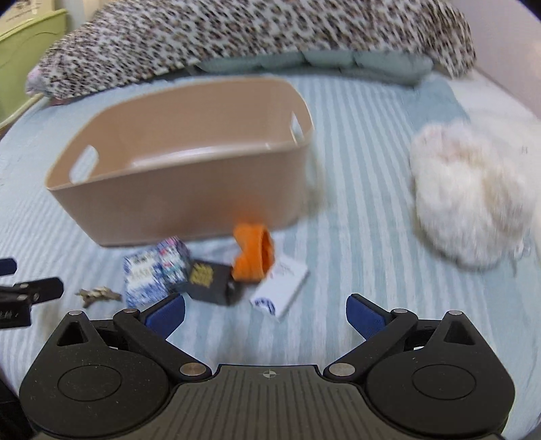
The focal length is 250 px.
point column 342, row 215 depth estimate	0.294 metres
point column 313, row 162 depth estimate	0.350 metres
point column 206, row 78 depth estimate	0.568 metres
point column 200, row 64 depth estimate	0.569 metres
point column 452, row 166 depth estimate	0.242 metres
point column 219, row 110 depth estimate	0.335 metres
